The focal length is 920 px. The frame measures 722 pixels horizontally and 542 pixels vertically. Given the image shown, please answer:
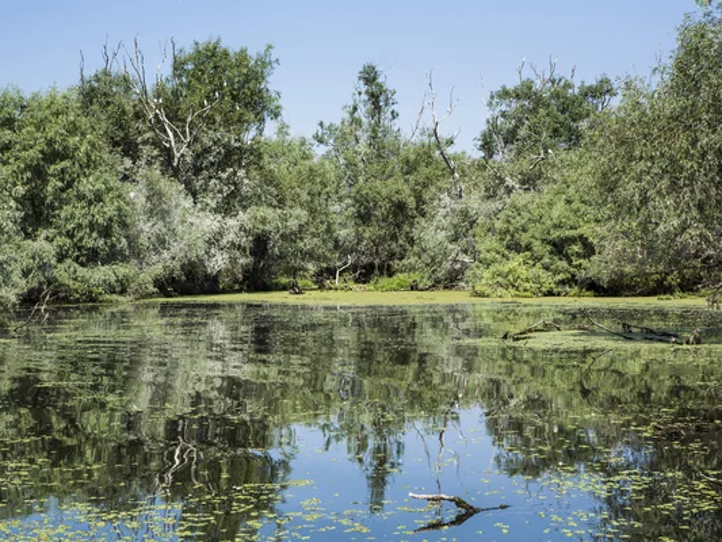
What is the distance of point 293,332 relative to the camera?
97.6ft

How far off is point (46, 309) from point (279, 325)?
11.6m

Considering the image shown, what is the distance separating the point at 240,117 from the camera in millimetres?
58579

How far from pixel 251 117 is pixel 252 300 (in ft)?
53.8

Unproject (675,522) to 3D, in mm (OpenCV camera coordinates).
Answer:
(3082, 2464, 9064)

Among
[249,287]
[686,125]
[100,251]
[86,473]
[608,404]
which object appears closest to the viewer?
[86,473]

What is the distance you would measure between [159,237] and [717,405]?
116 ft

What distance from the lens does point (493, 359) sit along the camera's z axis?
22.1 meters

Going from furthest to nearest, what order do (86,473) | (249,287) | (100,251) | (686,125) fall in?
1. (249,287)
2. (100,251)
3. (686,125)
4. (86,473)

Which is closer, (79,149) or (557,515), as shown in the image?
(557,515)

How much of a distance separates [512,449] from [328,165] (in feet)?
184

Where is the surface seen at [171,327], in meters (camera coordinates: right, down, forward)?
(-6.41, 1.90, 31.28)

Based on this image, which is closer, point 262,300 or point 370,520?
point 370,520

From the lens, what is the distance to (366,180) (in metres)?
64.6

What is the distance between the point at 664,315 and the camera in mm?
33663

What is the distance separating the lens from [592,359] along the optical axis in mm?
21754

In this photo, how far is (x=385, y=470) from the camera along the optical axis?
11.5 m

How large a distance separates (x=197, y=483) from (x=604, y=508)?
4517 mm

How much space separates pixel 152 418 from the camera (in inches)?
581

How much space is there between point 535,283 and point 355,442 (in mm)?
33299

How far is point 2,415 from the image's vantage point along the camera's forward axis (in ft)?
48.5

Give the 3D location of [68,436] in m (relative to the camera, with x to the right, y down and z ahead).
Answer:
(-4.18, 2.37, 13.21)

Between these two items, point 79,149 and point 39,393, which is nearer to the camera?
point 39,393
